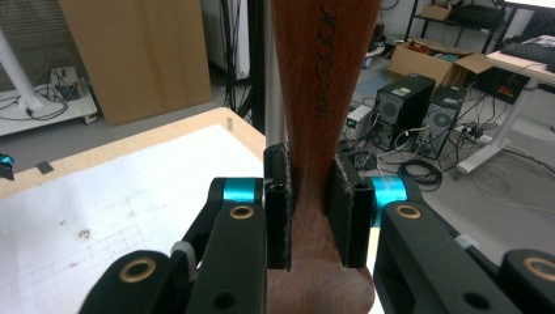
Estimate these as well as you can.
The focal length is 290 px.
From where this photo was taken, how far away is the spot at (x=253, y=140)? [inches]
27.0 inches

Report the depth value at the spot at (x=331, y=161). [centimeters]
9.0 centimeters

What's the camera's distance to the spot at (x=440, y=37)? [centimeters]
277.7 centimeters

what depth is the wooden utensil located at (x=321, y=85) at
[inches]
2.8 inches

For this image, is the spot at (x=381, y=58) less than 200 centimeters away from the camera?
No

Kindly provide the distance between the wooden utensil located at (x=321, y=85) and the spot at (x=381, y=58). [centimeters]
343.8 centimeters

